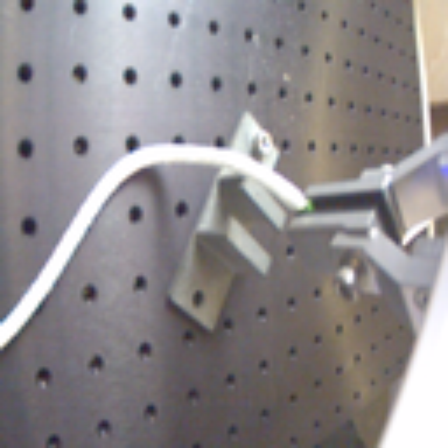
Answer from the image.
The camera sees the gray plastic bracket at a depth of 176 millimetres.
